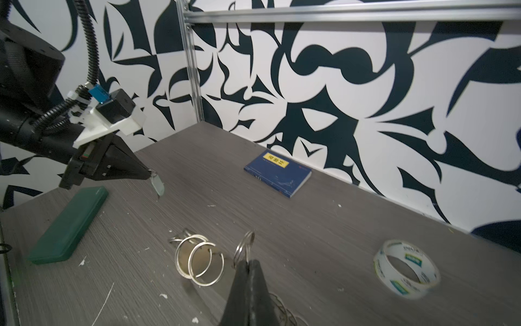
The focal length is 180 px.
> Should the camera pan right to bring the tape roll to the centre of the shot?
Yes.
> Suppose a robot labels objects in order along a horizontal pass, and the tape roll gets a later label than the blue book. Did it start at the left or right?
Left.
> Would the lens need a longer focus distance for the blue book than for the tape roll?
Yes.
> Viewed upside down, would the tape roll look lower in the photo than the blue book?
No.
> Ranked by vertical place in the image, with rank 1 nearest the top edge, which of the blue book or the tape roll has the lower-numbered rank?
The blue book.
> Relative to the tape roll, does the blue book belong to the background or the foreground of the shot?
The background.
